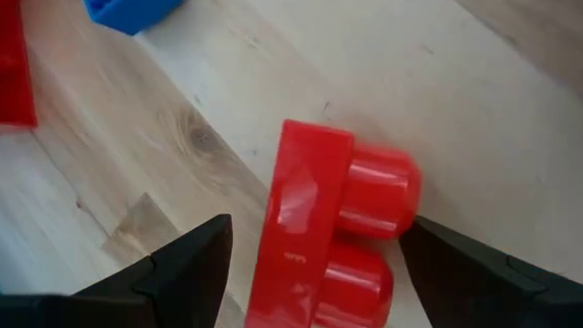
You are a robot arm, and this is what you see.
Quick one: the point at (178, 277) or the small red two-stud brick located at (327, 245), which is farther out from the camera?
The small red two-stud brick located at (327, 245).

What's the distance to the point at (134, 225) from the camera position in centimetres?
About 14.8 centimeters.

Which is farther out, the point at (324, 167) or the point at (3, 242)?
The point at (3, 242), it's more distant.

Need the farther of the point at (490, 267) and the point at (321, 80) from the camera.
My answer is the point at (321, 80).

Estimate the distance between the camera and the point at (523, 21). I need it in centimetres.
Maybe 9.6 centimeters.

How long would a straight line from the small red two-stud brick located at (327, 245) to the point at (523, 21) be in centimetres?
Best guess: 8.6 centimeters.

